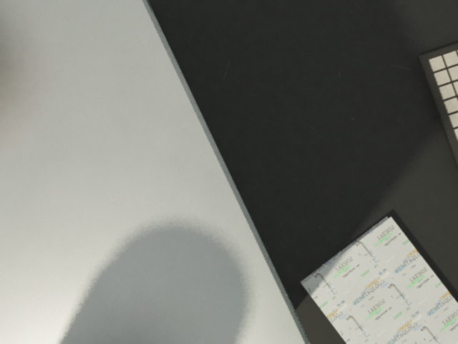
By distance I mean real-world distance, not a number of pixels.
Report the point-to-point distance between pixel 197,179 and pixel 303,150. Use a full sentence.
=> Measured point to point, pixel 197,179 and pixel 303,150 are 19.5 inches apart.
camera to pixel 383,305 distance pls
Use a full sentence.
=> The distance between the lens and pixel 383,305 is 28.6 inches.
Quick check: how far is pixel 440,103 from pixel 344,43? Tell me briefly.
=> Straight-line distance, pixel 440,103 to pixel 344,43: 5.7 inches.
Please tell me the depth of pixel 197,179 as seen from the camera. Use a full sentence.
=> The distance from the camera to pixel 197,179 is 11.1 inches.
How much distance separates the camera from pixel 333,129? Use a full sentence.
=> In camera coordinates, pixel 333,129 has a depth of 30.0 inches.
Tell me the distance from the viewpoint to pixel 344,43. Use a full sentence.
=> Measured from the camera, pixel 344,43 is 30.3 inches away.
